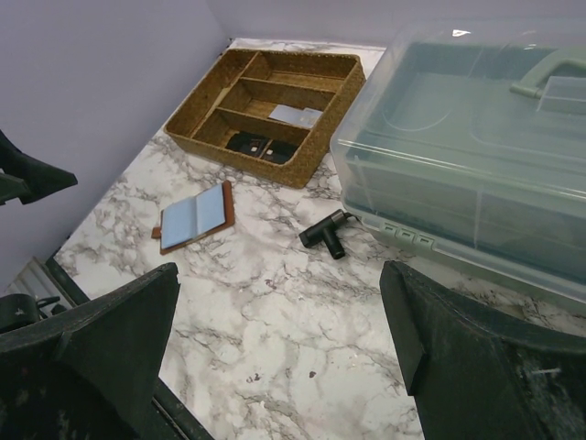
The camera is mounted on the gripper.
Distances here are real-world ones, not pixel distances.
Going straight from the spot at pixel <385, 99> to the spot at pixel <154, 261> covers 51.1 cm.
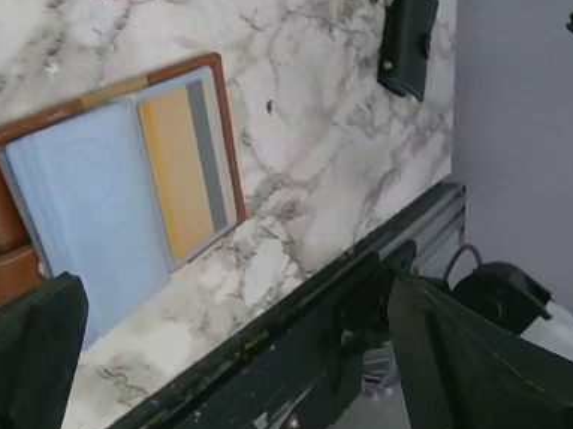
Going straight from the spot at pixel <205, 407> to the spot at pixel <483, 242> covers 58.6 cm.
